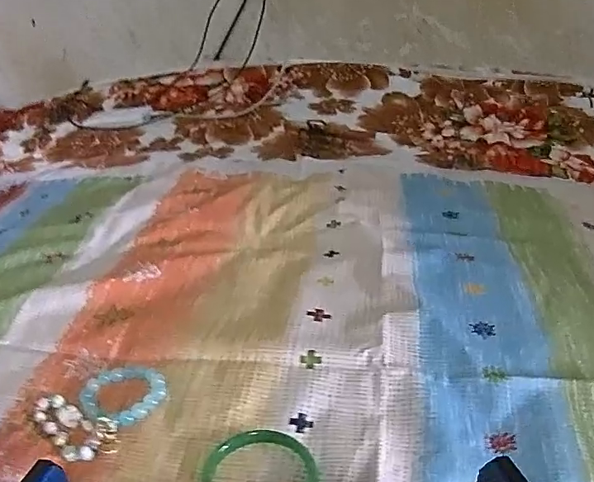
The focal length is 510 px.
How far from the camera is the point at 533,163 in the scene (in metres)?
0.753

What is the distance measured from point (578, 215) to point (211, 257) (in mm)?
478

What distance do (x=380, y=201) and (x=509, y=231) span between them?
16.4 centimetres

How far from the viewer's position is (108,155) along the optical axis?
889mm

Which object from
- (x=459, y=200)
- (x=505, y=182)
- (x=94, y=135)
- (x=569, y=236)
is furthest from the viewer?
(x=94, y=135)

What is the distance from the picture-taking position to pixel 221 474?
29.4cm

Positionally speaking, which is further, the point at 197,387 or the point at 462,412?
the point at 197,387

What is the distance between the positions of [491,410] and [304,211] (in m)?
0.353

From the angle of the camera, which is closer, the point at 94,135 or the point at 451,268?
the point at 451,268

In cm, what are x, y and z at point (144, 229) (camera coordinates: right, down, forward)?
(-18.5, -1.7, 60.3)

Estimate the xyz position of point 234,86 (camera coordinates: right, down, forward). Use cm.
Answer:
(-12.9, -33.1, 103.7)

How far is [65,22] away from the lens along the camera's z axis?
106.1 centimetres

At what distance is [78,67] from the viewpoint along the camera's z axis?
1.116 metres

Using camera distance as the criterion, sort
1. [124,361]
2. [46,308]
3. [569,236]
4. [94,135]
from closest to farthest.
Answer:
[124,361] → [46,308] → [569,236] → [94,135]

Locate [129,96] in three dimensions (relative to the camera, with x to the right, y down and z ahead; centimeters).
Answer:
(-36.7, -33.5, 106.7)

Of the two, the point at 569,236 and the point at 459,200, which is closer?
the point at 569,236

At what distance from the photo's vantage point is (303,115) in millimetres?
913

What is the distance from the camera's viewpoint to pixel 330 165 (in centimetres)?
74.7

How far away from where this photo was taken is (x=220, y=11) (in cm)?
102.2

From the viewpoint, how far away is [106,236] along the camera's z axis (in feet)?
1.952

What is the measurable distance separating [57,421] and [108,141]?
2.280 feet

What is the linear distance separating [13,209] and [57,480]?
0.740 metres

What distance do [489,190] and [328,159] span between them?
0.243m
